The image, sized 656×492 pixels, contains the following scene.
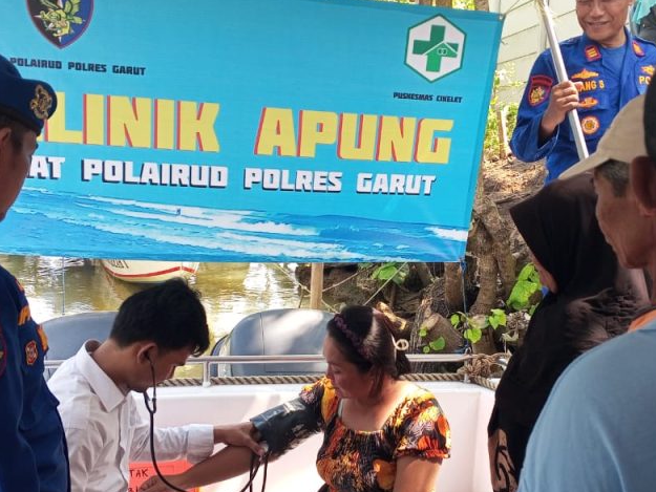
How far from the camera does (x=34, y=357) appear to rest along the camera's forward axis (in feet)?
4.65

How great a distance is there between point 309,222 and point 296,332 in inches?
26.6

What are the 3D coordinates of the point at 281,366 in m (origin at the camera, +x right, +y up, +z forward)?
(-0.22, -0.57, 3.71)

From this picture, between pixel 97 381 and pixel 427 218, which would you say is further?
pixel 427 218

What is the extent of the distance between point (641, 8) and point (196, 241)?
3264 millimetres

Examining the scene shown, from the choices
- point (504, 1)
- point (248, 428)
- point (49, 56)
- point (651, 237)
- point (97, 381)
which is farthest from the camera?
point (504, 1)

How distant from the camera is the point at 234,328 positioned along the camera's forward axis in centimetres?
402

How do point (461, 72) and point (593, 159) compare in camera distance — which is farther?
point (461, 72)

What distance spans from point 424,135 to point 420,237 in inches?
18.5

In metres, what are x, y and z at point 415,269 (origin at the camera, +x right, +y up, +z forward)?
(1.15, -0.31, 10.26)

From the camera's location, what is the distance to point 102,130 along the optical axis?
3283mm

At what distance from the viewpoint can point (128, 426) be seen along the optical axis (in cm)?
224

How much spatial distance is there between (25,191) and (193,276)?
10.3 meters

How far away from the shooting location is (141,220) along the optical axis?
3.42m

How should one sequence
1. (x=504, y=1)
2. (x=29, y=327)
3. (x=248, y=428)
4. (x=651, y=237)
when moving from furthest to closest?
(x=504, y=1) → (x=248, y=428) → (x=29, y=327) → (x=651, y=237)

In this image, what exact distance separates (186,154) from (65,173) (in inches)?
19.5

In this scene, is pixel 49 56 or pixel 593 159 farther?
pixel 49 56

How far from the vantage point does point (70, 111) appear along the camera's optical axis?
325cm

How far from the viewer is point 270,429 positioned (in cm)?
252

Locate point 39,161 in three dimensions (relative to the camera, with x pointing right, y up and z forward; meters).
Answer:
(-1.17, 0.34, 3.28)

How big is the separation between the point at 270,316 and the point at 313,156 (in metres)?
0.95

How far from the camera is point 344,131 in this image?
3441mm

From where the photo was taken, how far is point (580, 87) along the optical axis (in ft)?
9.65
